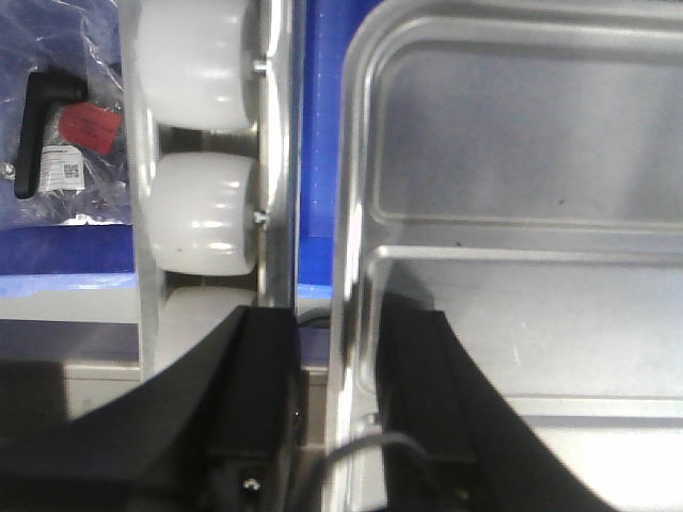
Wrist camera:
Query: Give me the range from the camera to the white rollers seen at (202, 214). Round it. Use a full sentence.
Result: The white rollers seen at (202, 214) appears at a camera distance of 0.12 m.
